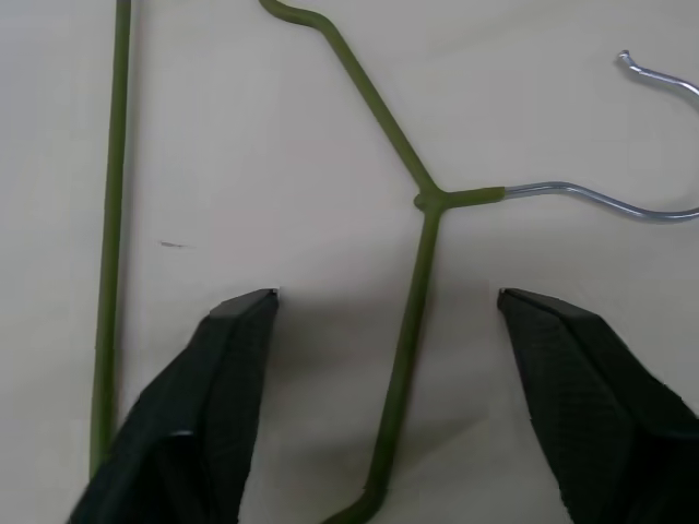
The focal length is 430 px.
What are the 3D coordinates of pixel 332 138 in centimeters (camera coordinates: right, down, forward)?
(-0.3, -3.3, 11.5)

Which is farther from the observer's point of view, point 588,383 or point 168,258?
point 168,258

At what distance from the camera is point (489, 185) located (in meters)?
0.111

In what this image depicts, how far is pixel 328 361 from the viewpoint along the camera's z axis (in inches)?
3.87

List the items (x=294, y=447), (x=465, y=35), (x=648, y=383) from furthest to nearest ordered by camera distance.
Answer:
(x=465, y=35), (x=294, y=447), (x=648, y=383)

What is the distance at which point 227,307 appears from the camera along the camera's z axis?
83mm

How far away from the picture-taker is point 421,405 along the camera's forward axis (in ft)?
0.313

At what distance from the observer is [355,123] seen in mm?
117

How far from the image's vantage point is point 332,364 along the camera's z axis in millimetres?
98

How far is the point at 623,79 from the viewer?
0.120 meters

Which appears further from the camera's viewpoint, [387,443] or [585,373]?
[387,443]

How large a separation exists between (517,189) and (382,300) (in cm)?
4.6

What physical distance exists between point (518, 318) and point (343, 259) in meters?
0.042

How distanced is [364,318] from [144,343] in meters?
0.052

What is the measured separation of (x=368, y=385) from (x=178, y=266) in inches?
2.16

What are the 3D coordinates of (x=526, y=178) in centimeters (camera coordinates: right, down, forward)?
(4.7, -2.2, 11.1)

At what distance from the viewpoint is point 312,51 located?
4.92 inches

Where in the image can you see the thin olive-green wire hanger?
(416, 287)
